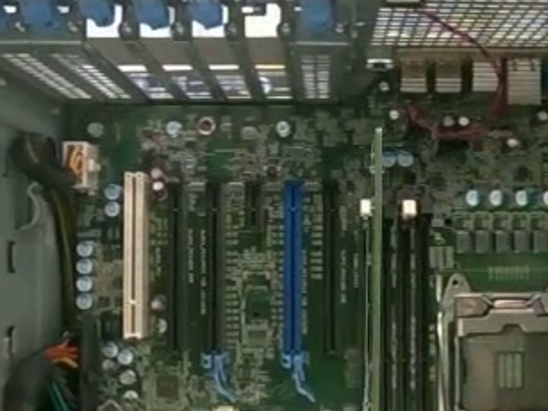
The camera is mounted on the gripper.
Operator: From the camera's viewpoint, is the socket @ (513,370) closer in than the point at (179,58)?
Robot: No
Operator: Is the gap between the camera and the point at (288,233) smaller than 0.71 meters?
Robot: Yes
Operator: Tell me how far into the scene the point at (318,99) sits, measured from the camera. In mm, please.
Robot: Looks like 370 millimeters.
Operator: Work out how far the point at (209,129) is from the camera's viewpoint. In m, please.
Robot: That's 0.383 meters.
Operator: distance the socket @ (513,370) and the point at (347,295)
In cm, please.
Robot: Best guess: 9.7 centimeters.
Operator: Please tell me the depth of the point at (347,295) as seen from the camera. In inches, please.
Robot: Roughly 14.6 inches.
